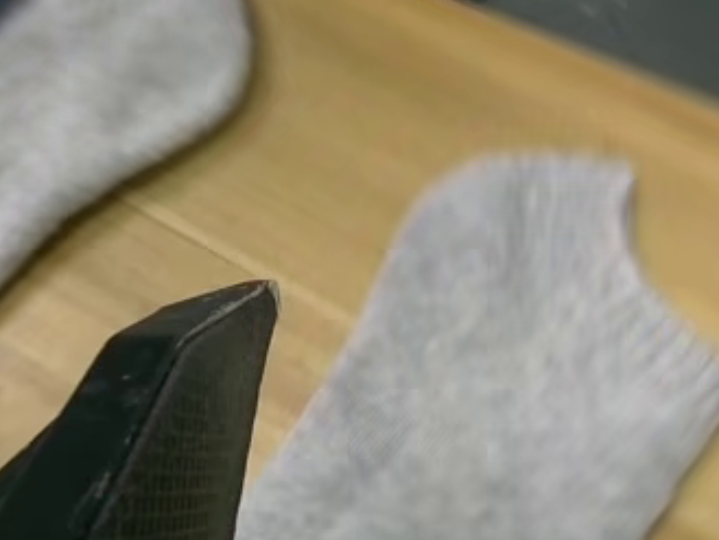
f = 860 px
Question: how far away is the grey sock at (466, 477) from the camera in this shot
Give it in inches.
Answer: 7.4in

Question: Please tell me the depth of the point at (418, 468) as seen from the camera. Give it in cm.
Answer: 19.2cm

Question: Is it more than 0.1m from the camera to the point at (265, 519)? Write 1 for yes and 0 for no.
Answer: 1

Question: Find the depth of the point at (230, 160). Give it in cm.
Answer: 24.5cm

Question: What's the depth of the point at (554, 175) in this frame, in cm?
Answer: 21.5cm

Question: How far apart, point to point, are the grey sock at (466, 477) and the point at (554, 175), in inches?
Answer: 3.1in

